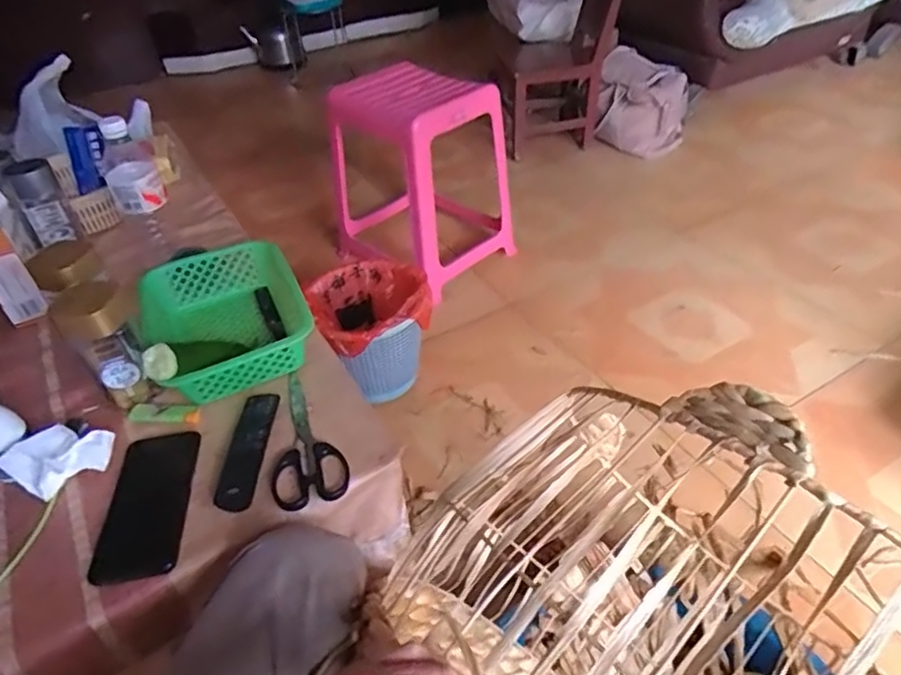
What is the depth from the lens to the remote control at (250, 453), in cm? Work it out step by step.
Opposite edges: (263, 393), (229, 512)
Actual span across the line of sight ≈ 13.0 cm
Span in the image = √((263 - 229)² + (512 - 393)²) = 124 px
Focal length ≈ 610 px
Distance = focal length · actual span / span in the image = 610 · 13.0 / 124 = 64.0 cm
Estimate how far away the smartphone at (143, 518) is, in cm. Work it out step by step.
Opposite edges: (172, 433), (128, 581)
Actual span across the line of sight ≈ 15.4 cm
Span in the image = √((172 - 128)² + (581 - 433)²) = 154 px
Distance = focal length · actual span / span in the image = 610 · 15.4 / 154 = 61.0 cm
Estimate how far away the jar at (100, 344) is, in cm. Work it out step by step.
Opposite edges: (76, 283), (134, 405)
Actual span across the line of sight ≈ 15.1 cm
Span in the image = √((134 - 76)² + (405 - 283)²) = 135 px
Distance = focal length · actual span / span in the image = 610 · 15.1 / 135 = 68.2 cm
